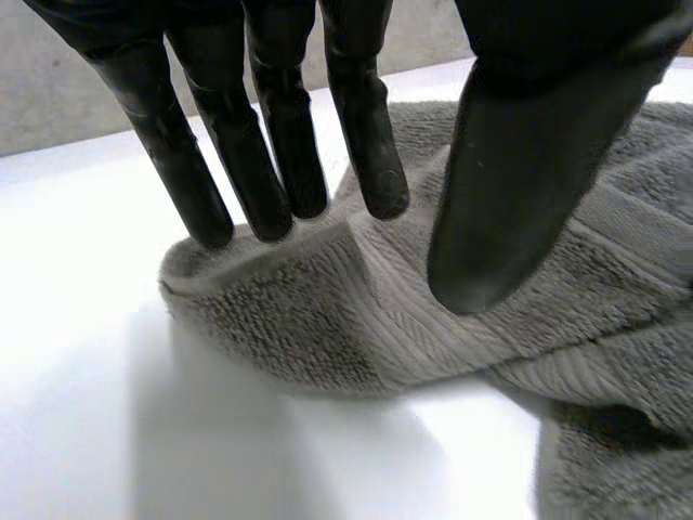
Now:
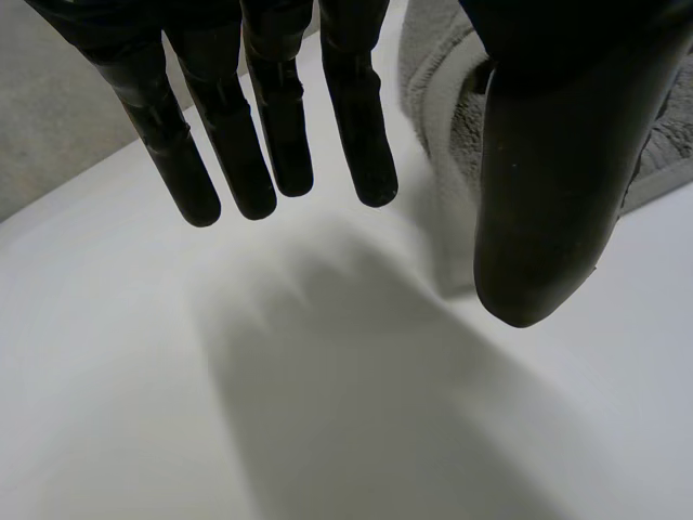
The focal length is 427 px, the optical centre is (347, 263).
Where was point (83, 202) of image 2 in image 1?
out of view
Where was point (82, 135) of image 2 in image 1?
out of view
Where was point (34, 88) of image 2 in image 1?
out of view
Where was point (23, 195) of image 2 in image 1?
out of view
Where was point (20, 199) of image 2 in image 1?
out of view
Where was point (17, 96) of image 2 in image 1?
out of view
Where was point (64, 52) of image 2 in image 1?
out of view
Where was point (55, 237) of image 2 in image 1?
out of view
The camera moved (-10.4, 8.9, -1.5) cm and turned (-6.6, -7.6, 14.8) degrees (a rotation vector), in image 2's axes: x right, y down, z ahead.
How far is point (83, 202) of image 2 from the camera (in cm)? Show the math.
Match in image 1: out of view, so can't triangulate
Depth ≈ 51.9 cm
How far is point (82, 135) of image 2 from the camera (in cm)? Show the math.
Match in image 1: out of view, so can't triangulate
Depth ≈ 59.5 cm
